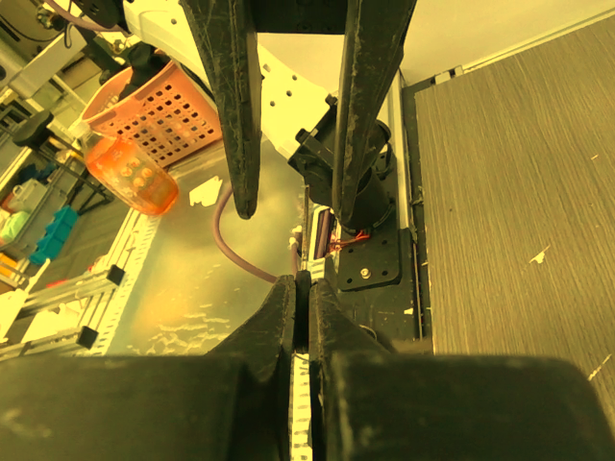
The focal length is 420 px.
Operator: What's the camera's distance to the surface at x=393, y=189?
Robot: approximately 49.5 cm
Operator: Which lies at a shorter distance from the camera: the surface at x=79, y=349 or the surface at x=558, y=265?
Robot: the surface at x=558, y=265
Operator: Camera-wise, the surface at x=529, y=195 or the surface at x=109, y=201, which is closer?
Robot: the surface at x=529, y=195
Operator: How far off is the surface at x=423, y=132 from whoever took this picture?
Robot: approximately 54.5 cm
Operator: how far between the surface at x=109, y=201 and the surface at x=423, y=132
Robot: approximately 310.7 cm
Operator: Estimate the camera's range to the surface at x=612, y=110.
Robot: approximately 41.3 cm
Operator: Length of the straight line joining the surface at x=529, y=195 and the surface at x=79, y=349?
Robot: approximately 64.3 cm
